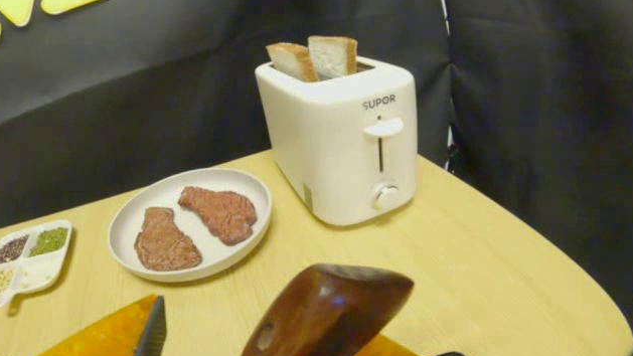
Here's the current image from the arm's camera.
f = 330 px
Query: What's the length of the vector from the pale wooden tabletop at pixel (475,278) to the point at (434,206)?
A: 0.118 meters
B: 0.071 meters
C: 0.043 meters
Result: A
Query: Let me know the depth of the pale wooden tabletop at pixel (475,278).
A: 0.268 meters
B: 0.555 meters
C: 0.129 meters
D: 1.152 meters
Result: A
Query: Hey, which is nearer the camera, the point at (434,206) or the point at (154,29)?
A: the point at (434,206)
B: the point at (154,29)
Result: A
Query: Order the point at (117,105) and the point at (63,288) by distance to the camera: which is closest?
A: the point at (63,288)
B: the point at (117,105)
Result: A
Query: For this image, determine the depth of the point at (81,38).
A: 0.401 meters
B: 0.239 meters
C: 0.143 meters
Result: A
Query: Please report the distance between the lens and the point at (436,335).
A: 0.222 meters
B: 0.129 meters
Result: A
Query: Can you tell how far the point at (49,204) is from the camera?
A: 0.475 meters
B: 0.275 meters
Result: A
